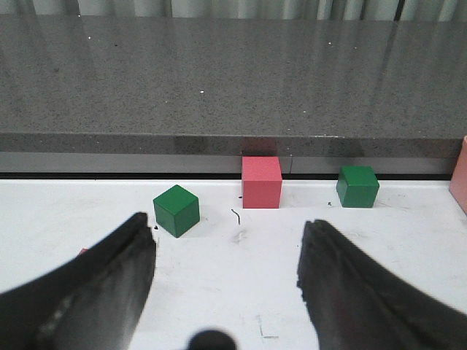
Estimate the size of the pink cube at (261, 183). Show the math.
True size ≈ 8.2 cm
Edge pixels: (261, 157), (261, 208)
Size in the image = 208 - 157 = 51 px
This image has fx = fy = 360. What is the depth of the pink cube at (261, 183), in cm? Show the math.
Distance from the camera = focal length · true size / size in the image = 360 · 8.2 / 51 = 57.9 cm
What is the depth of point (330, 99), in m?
0.671
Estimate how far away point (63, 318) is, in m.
0.066
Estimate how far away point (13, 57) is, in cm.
81.1
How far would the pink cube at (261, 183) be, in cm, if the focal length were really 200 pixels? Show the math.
Distance from the camera = focal length · true size / size in the image = 200 · 8.2 / 51 = 32.2 cm
